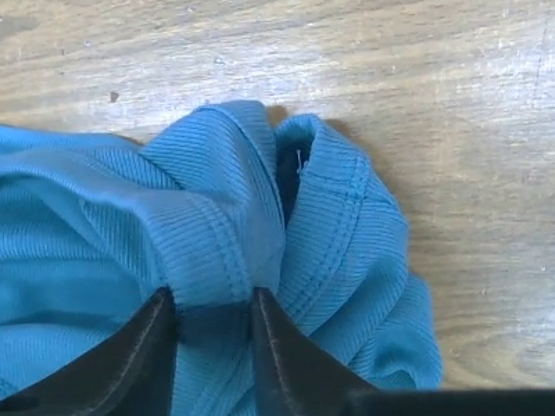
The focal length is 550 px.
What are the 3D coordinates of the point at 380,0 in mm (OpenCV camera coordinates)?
(34, -68, 183)

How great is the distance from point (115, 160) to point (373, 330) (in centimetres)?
10.1

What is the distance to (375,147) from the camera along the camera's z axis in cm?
19.0

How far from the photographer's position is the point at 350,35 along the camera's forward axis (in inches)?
7.36

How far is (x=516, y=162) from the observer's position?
7.06 inches

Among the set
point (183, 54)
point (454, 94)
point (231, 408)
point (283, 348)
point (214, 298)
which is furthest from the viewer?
point (183, 54)

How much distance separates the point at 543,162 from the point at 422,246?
45mm

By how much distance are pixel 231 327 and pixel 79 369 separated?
5.8 centimetres

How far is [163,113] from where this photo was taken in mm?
207

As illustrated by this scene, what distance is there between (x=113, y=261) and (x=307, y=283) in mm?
83

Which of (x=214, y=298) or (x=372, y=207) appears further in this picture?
(x=372, y=207)

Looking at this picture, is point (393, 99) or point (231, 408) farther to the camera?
point (393, 99)

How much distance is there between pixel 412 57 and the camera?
0.183 m

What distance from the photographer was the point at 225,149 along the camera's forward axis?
6.29 inches

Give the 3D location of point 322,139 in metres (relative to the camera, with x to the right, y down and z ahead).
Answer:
(0.013, -0.020, 0.166)

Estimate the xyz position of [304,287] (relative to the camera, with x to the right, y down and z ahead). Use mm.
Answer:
(8, 23, 160)

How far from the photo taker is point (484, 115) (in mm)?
180

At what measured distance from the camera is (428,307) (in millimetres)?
179

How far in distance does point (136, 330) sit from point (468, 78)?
13.2cm

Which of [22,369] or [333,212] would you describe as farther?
[22,369]

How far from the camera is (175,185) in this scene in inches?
6.93

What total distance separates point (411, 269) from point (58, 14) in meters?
0.167

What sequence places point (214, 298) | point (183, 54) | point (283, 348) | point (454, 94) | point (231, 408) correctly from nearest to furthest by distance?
point (283, 348) < point (214, 298) < point (231, 408) < point (454, 94) < point (183, 54)
